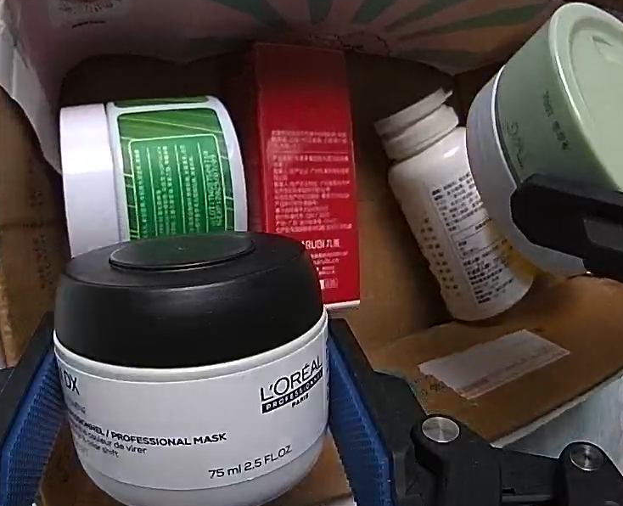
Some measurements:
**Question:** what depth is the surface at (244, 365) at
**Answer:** 0.084 m.

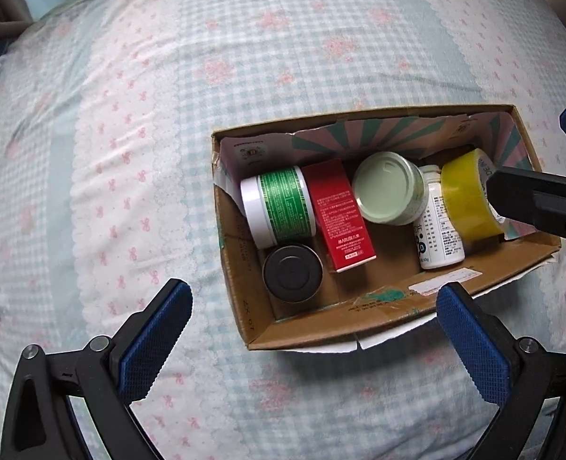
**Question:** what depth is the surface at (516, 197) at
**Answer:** 0.076 m.

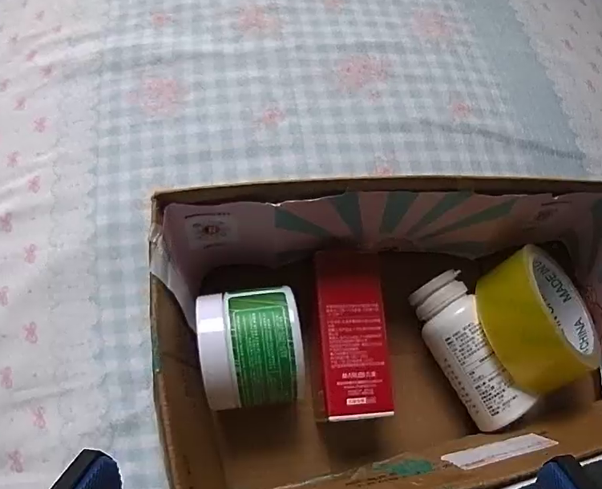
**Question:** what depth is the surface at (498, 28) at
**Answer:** 0.461 m.

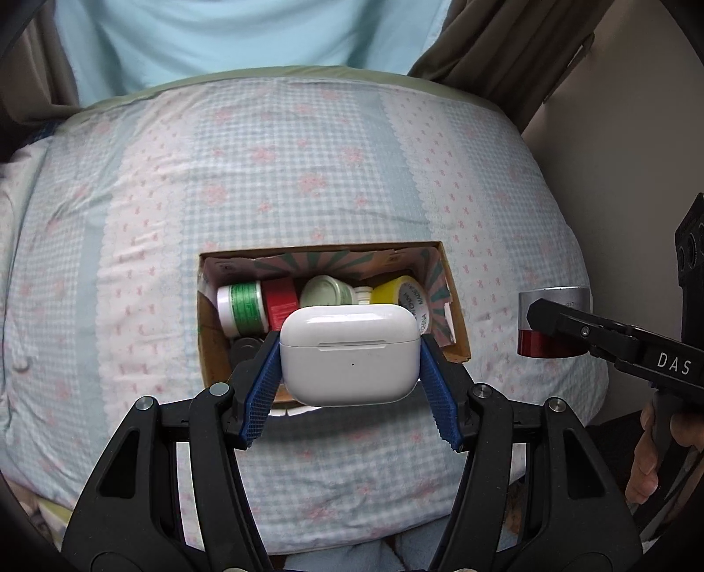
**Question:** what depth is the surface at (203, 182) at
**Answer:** 0.410 m.

